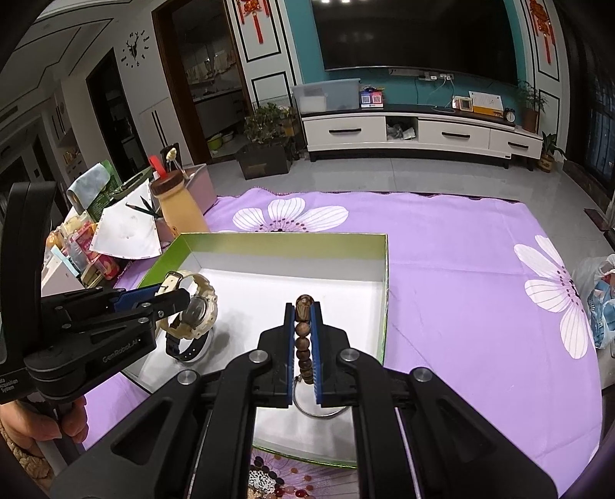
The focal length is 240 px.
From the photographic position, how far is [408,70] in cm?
131.4

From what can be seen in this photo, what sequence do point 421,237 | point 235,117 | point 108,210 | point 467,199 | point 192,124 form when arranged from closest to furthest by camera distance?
point 421,237, point 467,199, point 108,210, point 192,124, point 235,117

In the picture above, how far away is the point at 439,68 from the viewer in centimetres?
117.8

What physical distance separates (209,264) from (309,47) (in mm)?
1943

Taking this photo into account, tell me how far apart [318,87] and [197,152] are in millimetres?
1679

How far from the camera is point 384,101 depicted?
1560mm

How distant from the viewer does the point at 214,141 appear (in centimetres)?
282.9

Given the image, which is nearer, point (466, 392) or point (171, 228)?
point (466, 392)

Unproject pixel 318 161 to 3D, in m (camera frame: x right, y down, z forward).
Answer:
(0.108, -0.692, 1.774)

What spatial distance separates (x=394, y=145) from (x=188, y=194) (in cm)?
157.9

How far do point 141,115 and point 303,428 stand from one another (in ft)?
10.710

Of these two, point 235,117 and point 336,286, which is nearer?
point 336,286

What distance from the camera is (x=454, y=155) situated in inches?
56.20

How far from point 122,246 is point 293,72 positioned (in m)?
1.897

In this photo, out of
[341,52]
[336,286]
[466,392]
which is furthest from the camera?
[341,52]

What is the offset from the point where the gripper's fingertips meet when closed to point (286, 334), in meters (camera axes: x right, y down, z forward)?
(-0.008, -0.003, -0.039)

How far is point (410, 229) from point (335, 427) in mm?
287

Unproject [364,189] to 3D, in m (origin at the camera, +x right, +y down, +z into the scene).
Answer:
(0.354, -0.356, 1.339)

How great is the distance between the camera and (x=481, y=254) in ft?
0.874

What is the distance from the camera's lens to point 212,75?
299.8 centimetres

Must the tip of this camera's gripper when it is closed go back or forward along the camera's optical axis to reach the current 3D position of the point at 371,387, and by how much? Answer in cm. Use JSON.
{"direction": "back", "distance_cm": 7.2}

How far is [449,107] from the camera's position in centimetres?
138.9

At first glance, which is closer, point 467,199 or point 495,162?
point 467,199

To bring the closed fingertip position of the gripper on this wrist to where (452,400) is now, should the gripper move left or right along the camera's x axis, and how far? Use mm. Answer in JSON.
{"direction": "right", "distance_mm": 41}

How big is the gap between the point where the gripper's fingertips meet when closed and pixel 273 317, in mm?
144

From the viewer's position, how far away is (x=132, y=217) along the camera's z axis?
0.407 meters

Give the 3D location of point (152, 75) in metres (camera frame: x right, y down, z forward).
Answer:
(-1.662, -1.916, 1.640)
